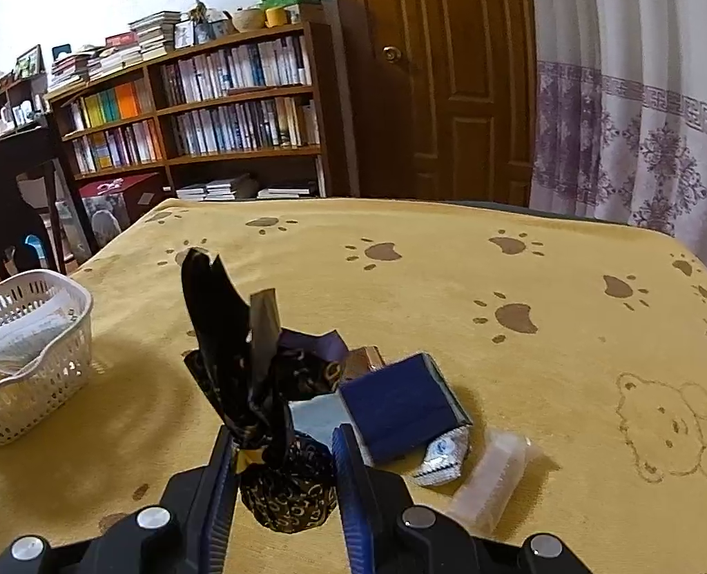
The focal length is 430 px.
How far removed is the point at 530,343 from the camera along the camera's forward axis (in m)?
0.32

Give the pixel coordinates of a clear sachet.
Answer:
[489,481]

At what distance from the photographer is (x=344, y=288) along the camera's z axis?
404 millimetres

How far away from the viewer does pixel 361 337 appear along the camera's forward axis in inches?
13.36

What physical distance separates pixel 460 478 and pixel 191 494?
0.604 ft

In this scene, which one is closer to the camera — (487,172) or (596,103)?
(596,103)

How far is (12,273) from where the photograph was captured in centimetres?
67.5

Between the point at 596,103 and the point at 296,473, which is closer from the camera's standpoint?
the point at 296,473

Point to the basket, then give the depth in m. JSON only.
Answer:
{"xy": [12, 357], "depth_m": 0.242}

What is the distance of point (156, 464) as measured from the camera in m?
0.24

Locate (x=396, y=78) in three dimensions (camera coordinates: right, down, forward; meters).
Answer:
(0.205, -0.868, 1.624)

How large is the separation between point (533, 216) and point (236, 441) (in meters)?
0.53

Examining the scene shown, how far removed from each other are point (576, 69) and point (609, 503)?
132.9 centimetres

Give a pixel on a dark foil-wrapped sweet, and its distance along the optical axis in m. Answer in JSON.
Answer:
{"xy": [285, 487], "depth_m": 0.102}

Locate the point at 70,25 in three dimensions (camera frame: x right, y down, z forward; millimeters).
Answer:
(-1586, -1656, 1771)

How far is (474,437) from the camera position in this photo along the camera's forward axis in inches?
9.77

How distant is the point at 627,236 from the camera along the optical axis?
0.47 meters

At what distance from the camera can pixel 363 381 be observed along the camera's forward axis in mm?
251

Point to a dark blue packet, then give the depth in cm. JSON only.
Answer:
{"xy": [399, 412], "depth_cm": 24.1}

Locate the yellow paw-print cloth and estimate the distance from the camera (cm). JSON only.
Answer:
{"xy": [530, 302], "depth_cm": 36.8}

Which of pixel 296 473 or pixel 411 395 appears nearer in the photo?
pixel 296 473

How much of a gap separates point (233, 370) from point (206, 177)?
2.11 m
